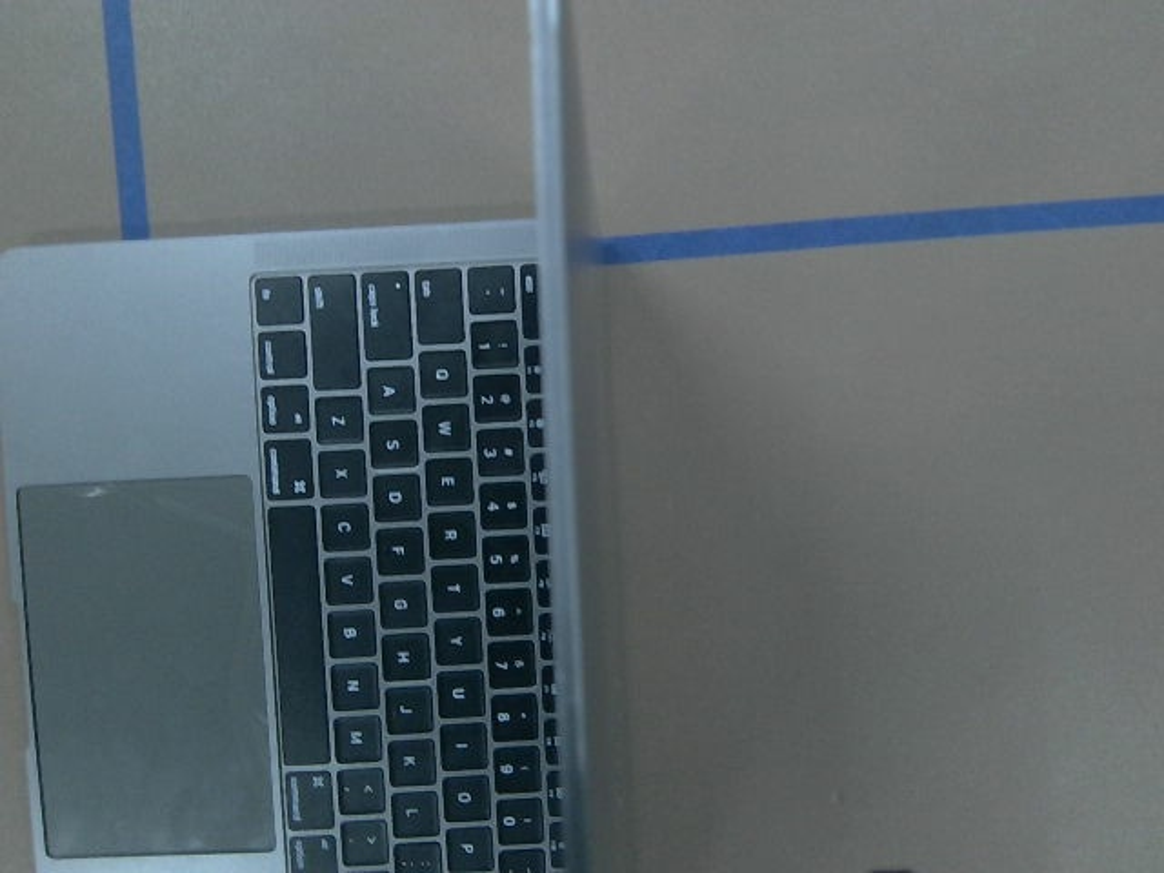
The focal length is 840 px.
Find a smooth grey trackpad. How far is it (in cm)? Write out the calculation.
Position in the image: (139, 568)
Opposite edges: (32, 676), (263, 661)
Size in pixels = √((263 - 32)² + (676 - 661)²) = 231 px
Physical size ≈ 8.4 cm
Distance = focal length · physical size / size in pixels = 840 · 8.4 / 231 = 30.5 cm
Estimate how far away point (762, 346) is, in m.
0.308
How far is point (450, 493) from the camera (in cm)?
29.9
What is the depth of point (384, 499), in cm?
29.9
